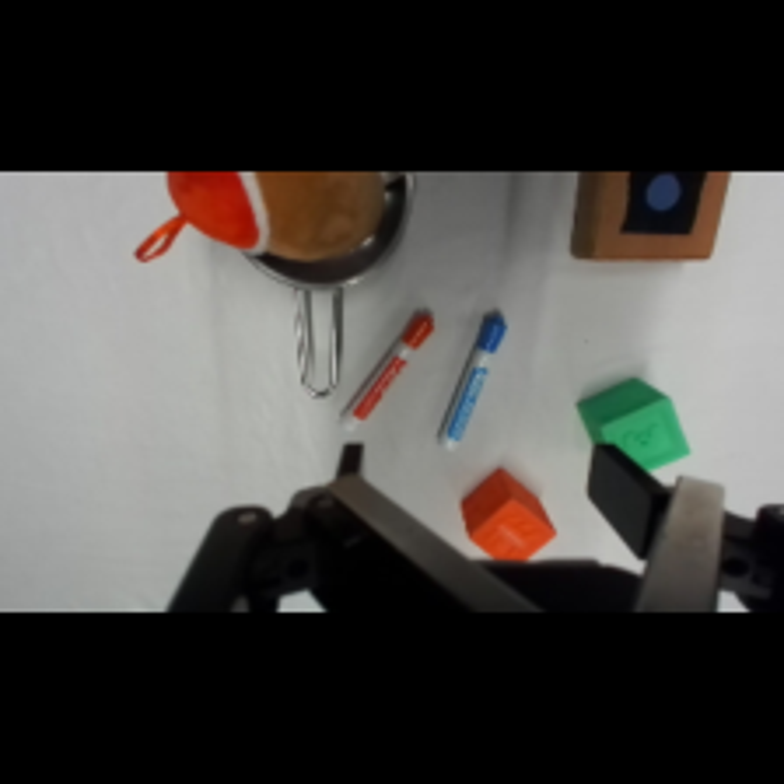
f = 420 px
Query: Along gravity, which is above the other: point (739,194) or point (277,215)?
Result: point (277,215)
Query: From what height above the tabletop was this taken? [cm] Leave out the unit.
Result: 35.9
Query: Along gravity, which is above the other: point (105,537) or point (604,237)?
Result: point (604,237)
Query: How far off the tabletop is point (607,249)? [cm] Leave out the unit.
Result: 3.7
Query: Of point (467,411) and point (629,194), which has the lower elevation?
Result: point (467,411)
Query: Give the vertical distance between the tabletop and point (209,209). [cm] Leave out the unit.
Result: 9.1
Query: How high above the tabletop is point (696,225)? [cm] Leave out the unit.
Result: 3.8
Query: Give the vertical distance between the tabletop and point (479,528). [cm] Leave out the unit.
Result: 4.8
